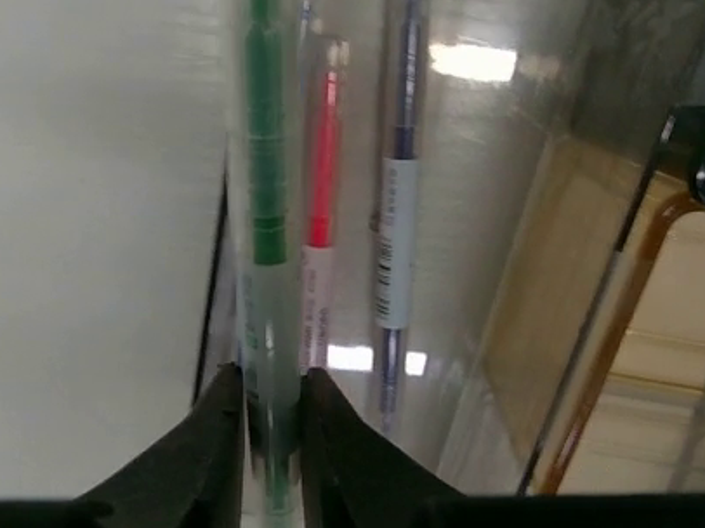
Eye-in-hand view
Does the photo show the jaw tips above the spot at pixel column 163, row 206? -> no
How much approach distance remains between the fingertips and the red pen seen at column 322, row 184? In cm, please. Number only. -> 5.8
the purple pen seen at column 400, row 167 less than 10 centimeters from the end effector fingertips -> yes
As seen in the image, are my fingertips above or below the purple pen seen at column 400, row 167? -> below
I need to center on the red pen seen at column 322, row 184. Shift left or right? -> right
